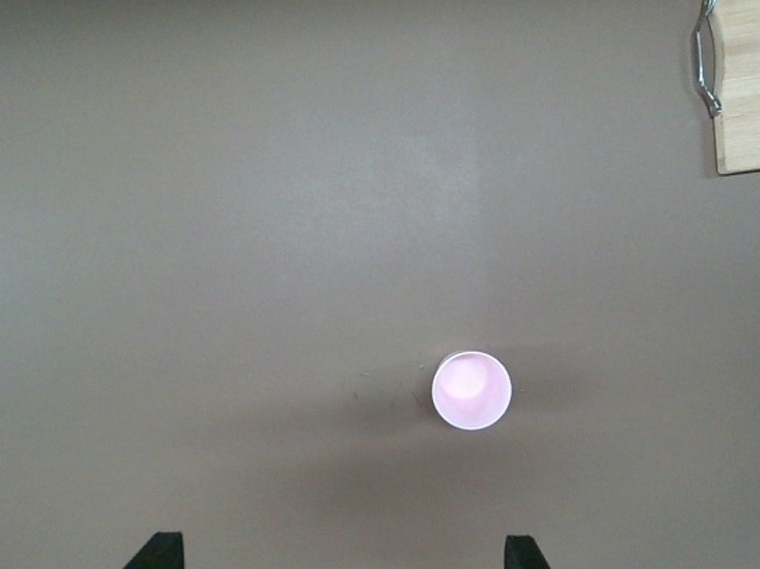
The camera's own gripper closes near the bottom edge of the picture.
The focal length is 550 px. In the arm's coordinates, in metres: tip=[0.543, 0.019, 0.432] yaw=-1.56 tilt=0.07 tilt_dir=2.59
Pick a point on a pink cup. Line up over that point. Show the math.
Pink cup: at (471, 384)
Going straight down, the gripper lands at: (387, 339)
Offset right in the picture ~ 0.091 m
Offset up in the picture ~ -0.050 m
Picture right, in the arm's axes = (cos(yaw), sin(yaw)) = (cos(-1.56), sin(-1.56)) = (0.011, -1.000)
Picture up, in the arm's axes = (-sin(yaw), cos(yaw)) = (1.000, 0.011)
Move = offset right * picture right + offset up * picture up = 0.091 * (0.011, -1.000) + (-0.050) * (1.000, 0.011) = (-0.049, -0.092) m
Goal = tip + move = (0.543, 0.019) + (-0.049, -0.092) = (0.494, -0.073) m
Length of the move = sqrt((-0.049)**2 + (-0.092)**2) = 0.104 m
Lined up to begin with (within 0.02 m)? 0.104 >= 0.02, so no
